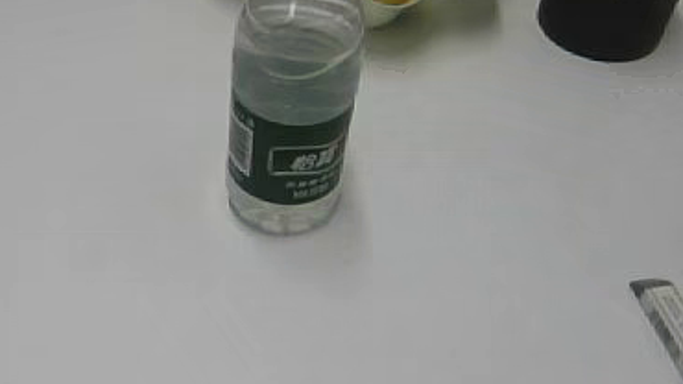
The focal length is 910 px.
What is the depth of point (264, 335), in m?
0.419
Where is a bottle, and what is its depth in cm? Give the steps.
Pixel: (298, 34)
Edges: (235, 48), (360, 58)
Apparent size = sqrt((360 - 235)^2 + (58 - 48)^2) = 125 px
True size: about 5.4 cm
Distance = focal length * true size / apparent size = 910 * 5.4 / 125 = 39.3 cm
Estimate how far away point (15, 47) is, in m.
0.546
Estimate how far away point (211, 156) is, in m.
0.494
